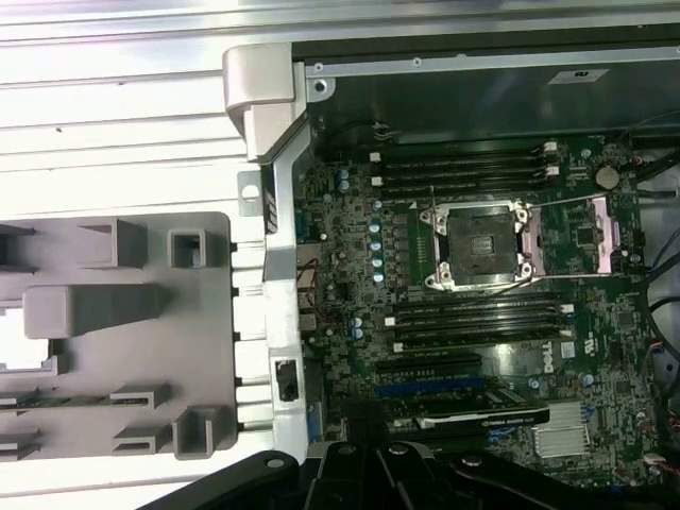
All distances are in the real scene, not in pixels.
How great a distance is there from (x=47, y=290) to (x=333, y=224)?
20.9 cm

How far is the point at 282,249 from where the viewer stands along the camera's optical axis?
22.1 cm

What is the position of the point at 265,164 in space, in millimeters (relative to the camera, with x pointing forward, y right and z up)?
(224, -39, 52)

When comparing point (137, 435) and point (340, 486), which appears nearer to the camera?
point (340, 486)

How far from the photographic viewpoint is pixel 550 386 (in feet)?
1.173

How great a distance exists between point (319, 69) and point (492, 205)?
21.1 cm

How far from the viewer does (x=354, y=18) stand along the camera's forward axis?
0.387 metres

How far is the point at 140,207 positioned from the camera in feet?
1.231

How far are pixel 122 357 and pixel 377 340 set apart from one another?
22.1cm

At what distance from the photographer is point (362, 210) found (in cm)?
36.0

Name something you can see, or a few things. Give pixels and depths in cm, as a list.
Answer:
- socket (475, 248): 35.7 cm

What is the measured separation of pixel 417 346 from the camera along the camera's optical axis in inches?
13.95

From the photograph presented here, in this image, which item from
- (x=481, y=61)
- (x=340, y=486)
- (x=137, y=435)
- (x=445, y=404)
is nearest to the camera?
(x=340, y=486)

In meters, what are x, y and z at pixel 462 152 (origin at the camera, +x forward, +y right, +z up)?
(0.360, 0.107, 0.093)

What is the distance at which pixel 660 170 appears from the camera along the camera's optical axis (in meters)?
0.375

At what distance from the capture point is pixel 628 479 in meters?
0.350

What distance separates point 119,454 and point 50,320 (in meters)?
0.171

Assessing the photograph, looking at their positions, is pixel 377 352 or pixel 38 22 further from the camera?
pixel 38 22
